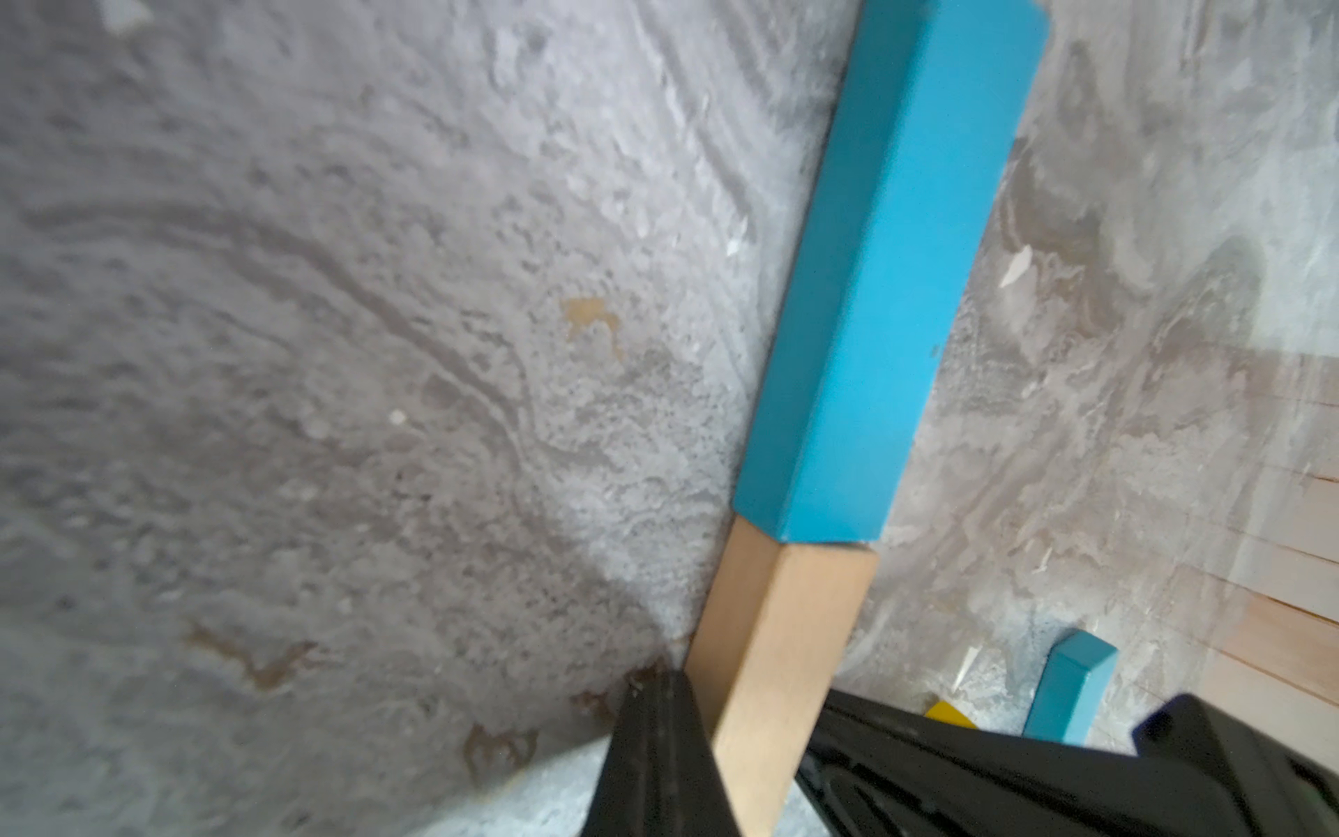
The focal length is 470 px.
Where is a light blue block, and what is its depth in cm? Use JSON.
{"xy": [946, 59], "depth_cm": 6.8}
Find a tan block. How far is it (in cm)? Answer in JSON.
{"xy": [788, 591], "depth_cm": 8.5}
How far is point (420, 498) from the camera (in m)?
0.065
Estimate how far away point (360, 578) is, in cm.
6.4
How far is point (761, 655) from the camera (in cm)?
8.6
